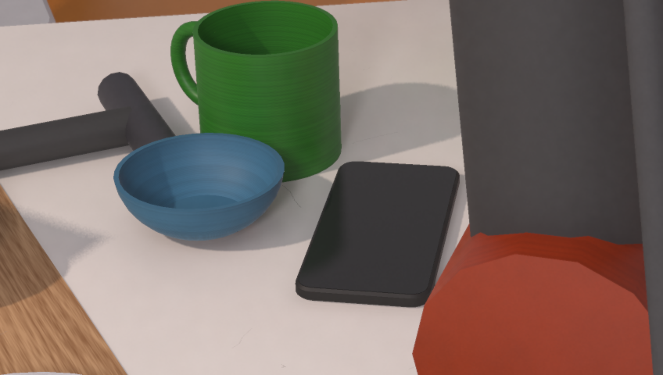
How far is the phone seen at 380,235 from me, looking through this camera?
In camera coordinates, the phone seen at 380,235 has a depth of 97.4 centimeters.
How far is the phone seen at 380,235 away from the hammer seen at 90,130?
The straight-line distance between the phone seen at 380,235 and the hammer seen at 90,130 is 21.5 centimeters.
Out of the bowl seen at 199,183 and point 129,2, which is closer in?
When the bowl seen at 199,183 and point 129,2 are compared by distance to the camera, the closer is the bowl seen at 199,183.
Distance, the mug seen at 267,85 to the bowl seen at 199,183?
Between the mug seen at 267,85 and the bowl seen at 199,183, the distance is 7.3 centimeters.
Could you check which is nearer to the camera, the hammer seen at 90,130 or point 599,283?
Of the hammer seen at 90,130 and point 599,283, the camera is closer to point 599,283.
Estimate how far from the lens the mug seen at 267,85 is.
Relative to the camera, the mug seen at 267,85 sits at a depth of 102.1 centimeters.
Need to know the nearer one: point 110,361 or point 291,92.
In the depth comparison of point 110,361 and point 291,92, the closer one is point 110,361.
Depth-wise, which is further back, point 120,325 or point 190,19?
Of point 120,325 and point 190,19, the one sitting further away is point 190,19.
